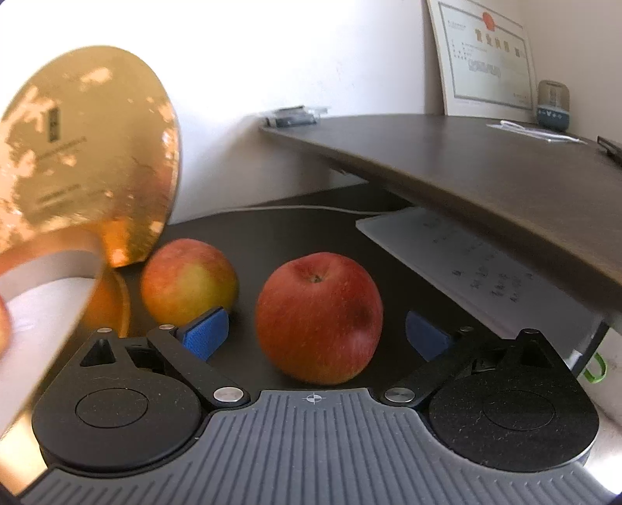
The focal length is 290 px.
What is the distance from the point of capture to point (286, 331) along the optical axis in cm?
16.2

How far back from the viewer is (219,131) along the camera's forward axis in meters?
0.403

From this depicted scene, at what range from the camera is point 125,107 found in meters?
0.270

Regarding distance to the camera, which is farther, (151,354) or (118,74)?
(118,74)

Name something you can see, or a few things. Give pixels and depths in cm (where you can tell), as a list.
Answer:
- red apple (319,317): 16.0 cm
- raised dark shelf (485,166)
- white keyboard (466,260): 28.9 cm

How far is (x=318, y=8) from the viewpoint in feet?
1.143

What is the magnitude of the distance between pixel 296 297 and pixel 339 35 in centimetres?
44.2

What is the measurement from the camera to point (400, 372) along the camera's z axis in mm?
188

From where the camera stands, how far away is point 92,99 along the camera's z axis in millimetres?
249

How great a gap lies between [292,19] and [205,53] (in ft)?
0.473

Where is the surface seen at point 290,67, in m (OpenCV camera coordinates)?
(-0.044, -0.286, 0.391)

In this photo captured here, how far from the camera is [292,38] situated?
366 millimetres

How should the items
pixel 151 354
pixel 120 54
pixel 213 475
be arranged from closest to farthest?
pixel 213 475
pixel 151 354
pixel 120 54

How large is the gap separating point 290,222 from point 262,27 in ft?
1.021

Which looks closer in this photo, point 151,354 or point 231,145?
point 151,354

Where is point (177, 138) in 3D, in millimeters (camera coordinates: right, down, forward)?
(-171, -135, 304)

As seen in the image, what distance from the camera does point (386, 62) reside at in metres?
0.432

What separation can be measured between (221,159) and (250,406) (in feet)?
1.420
